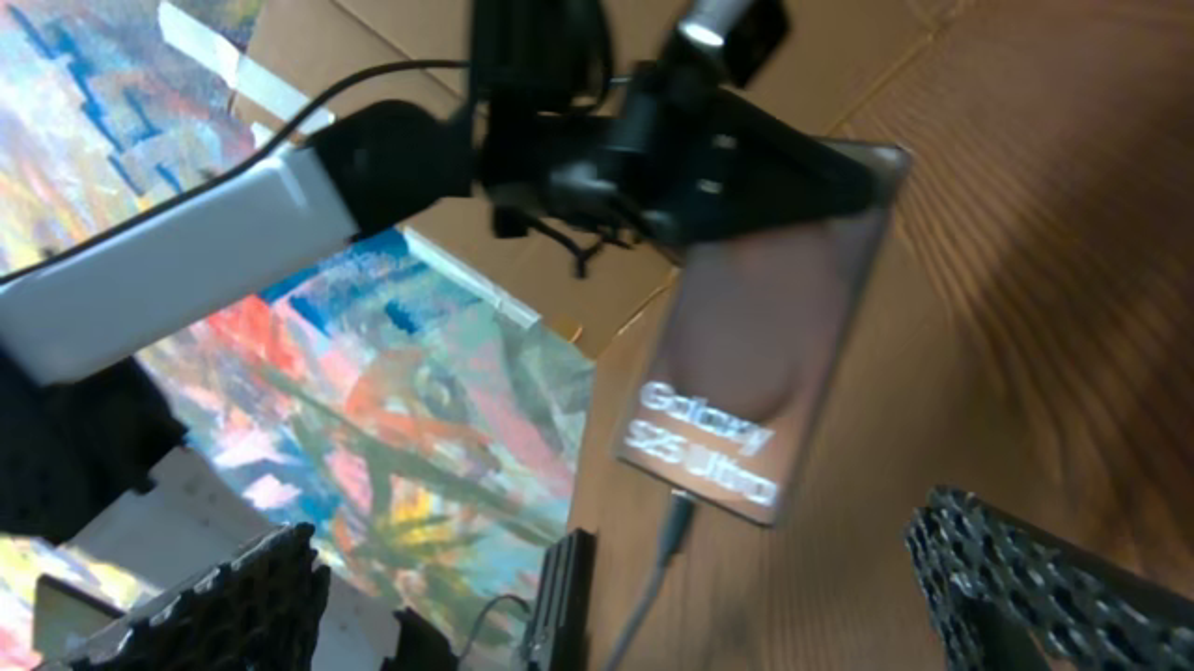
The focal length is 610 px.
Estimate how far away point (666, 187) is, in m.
0.258
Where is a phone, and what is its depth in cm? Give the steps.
Pixel: (719, 418)
Opposite edges: (681, 280), (841, 340)
Span in the image = √((841 - 681)² + (340 - 280)²) = 171 px
True span ≈ 7.0 cm
Depth = focal length × true span / span in the image = 610 × 7.0 / 171 = 25.0 cm
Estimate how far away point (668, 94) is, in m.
0.251
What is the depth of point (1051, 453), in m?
0.285
